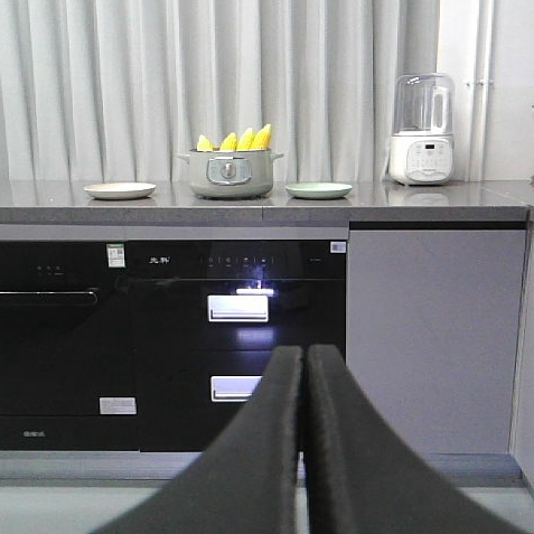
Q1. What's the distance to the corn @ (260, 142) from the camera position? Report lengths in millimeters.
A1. 1632

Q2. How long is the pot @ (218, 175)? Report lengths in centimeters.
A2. 23.8

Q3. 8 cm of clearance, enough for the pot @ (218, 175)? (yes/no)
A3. No

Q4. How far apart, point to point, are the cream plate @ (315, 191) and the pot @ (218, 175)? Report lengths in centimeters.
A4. 26.9

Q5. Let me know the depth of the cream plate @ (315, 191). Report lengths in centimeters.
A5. 154.9

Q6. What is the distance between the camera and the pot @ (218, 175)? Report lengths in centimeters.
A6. 152.0

